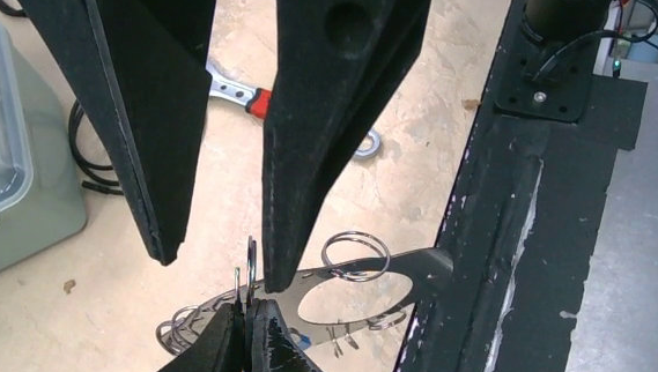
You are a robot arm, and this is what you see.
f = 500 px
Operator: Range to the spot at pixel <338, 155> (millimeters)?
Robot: 103 millimeters.
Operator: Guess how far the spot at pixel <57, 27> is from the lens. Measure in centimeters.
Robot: 9.0 centimeters.
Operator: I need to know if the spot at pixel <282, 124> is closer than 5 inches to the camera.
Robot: Yep.
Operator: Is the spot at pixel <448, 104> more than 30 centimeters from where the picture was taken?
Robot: Yep.
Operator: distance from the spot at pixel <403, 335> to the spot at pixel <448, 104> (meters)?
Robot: 0.215 meters.
